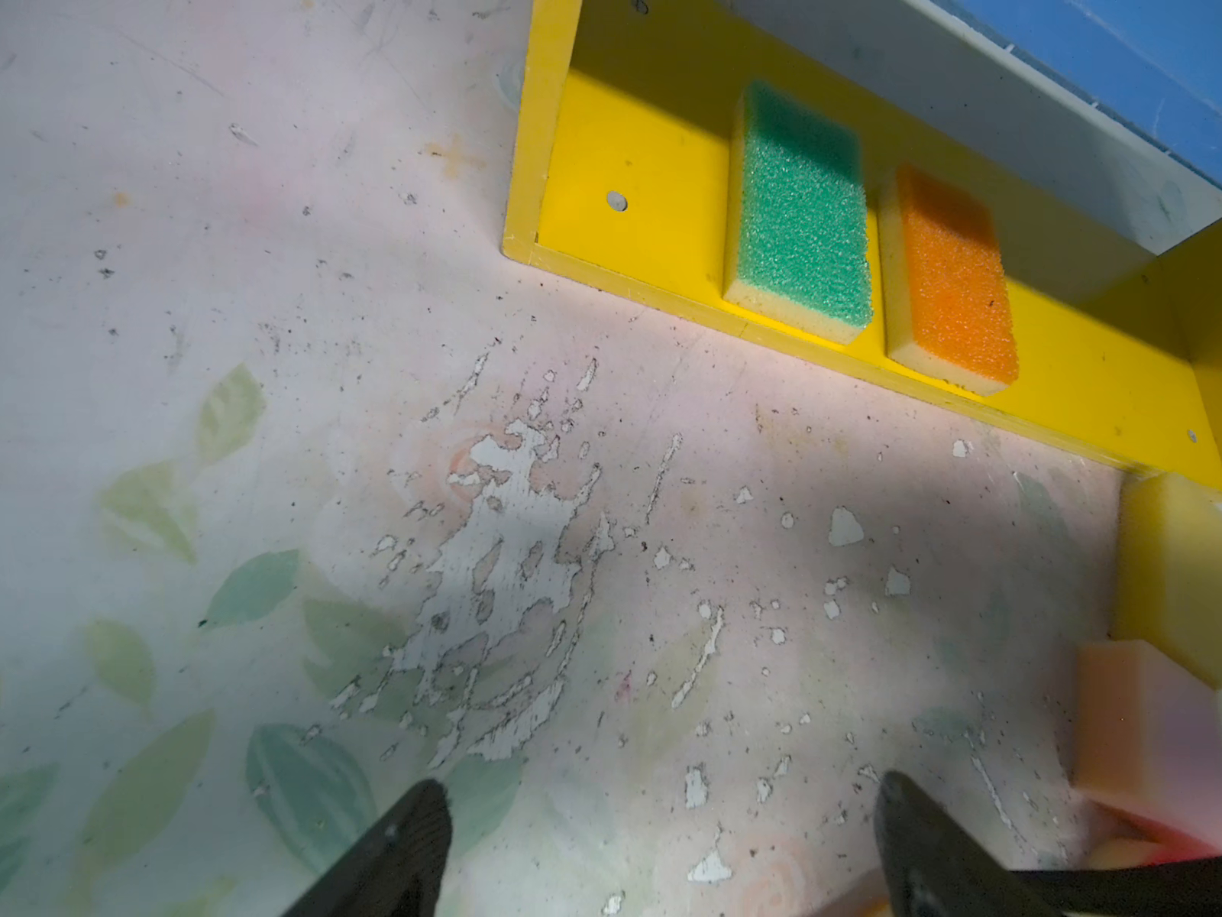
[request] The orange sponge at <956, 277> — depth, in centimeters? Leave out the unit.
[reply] 27.5
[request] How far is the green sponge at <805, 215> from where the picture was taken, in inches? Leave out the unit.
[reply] 9.6
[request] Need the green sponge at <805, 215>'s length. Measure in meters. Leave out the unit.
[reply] 0.115
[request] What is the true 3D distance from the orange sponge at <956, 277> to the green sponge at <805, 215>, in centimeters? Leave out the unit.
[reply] 9.7
